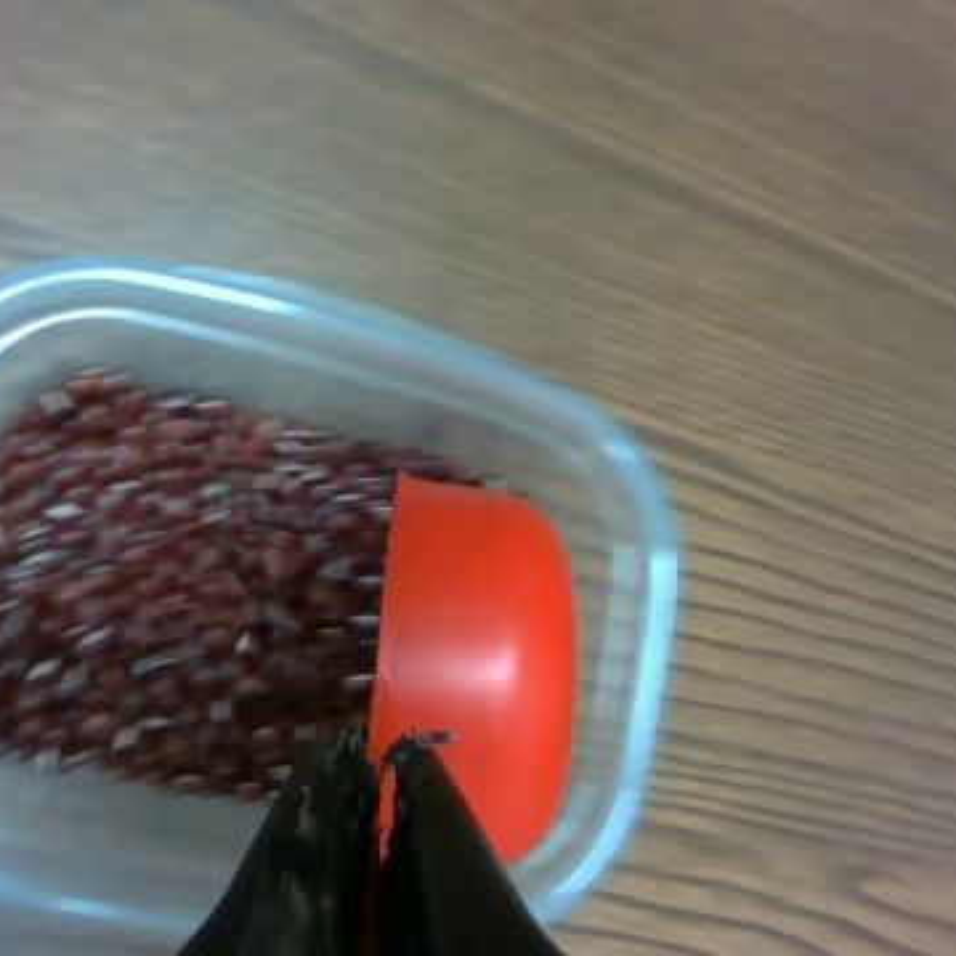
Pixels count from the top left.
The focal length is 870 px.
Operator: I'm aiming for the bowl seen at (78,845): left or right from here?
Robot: left
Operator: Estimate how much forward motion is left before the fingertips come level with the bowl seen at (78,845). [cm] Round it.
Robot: 5 cm
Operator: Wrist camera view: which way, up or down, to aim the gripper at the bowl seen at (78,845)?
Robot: down
